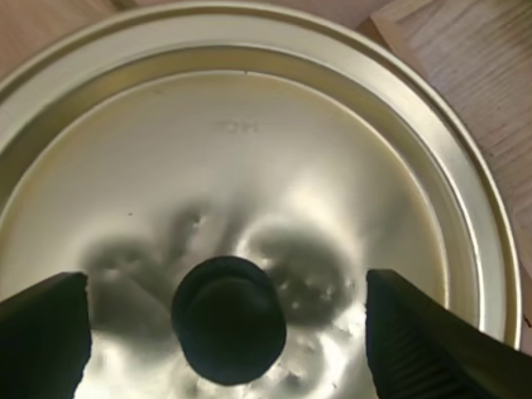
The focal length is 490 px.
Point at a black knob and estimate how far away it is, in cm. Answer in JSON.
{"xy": [229, 317], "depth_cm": 10.9}
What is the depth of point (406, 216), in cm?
14.7
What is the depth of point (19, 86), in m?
0.13
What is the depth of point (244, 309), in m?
0.11
